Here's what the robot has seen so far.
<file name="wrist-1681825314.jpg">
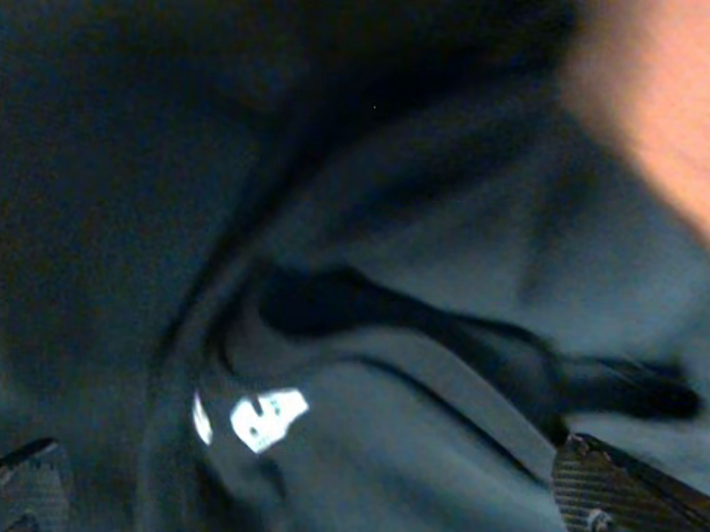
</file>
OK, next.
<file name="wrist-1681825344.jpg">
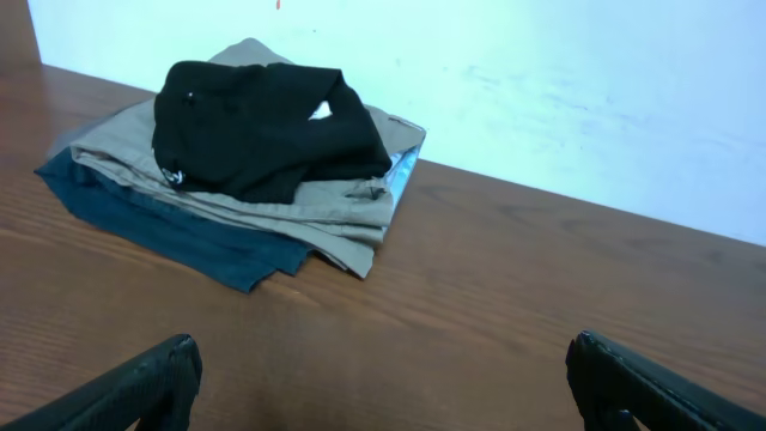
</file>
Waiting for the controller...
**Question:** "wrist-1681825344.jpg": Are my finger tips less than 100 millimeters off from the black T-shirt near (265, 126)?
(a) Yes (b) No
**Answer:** b

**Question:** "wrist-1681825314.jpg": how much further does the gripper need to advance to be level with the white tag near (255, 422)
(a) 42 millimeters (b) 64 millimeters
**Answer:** a

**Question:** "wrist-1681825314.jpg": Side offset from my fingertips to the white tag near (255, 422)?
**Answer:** left: 16 millimeters

